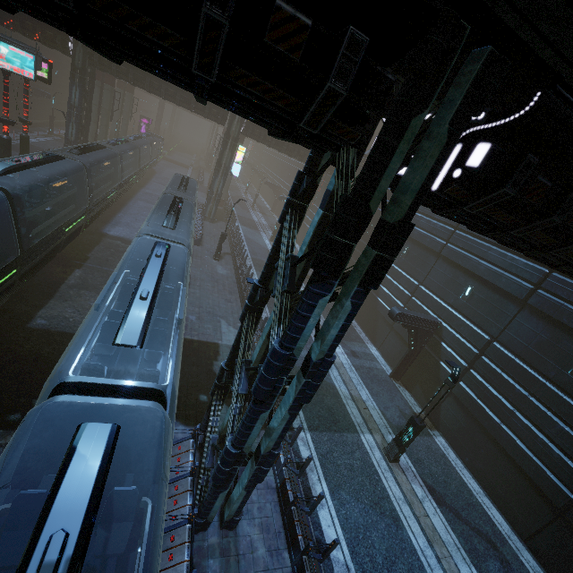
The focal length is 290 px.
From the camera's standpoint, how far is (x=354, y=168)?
4.90 meters

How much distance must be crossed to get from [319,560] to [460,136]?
1116 centimetres

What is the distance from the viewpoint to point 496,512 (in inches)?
504

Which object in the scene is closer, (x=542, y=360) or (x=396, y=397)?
(x=542, y=360)

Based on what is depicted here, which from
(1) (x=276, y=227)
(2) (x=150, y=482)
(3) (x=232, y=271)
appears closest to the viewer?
(2) (x=150, y=482)

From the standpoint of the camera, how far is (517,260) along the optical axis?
14.5 metres

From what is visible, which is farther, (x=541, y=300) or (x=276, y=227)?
(x=276, y=227)

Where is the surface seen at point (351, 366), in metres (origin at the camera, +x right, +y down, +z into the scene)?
(4.21, 5.19, 18.56)

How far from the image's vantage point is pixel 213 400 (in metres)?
9.01

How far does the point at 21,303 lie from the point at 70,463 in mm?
14250

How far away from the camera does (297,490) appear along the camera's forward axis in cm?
977

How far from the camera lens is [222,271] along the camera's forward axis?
23359 mm

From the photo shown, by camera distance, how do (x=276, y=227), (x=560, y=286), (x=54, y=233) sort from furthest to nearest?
(x=276, y=227) → (x=54, y=233) → (x=560, y=286)

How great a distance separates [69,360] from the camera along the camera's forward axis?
40.5 feet

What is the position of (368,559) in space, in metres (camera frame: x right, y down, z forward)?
(2.62, 8.71, 9.16)

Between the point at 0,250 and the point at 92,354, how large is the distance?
21.4ft

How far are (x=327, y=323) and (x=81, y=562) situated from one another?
4610 millimetres

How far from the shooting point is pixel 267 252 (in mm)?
32375

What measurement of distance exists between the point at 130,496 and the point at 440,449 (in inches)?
616

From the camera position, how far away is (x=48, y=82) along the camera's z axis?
19.9 meters

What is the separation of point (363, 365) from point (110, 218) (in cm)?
2551

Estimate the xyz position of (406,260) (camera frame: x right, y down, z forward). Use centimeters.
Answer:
(906, -199, 2155)
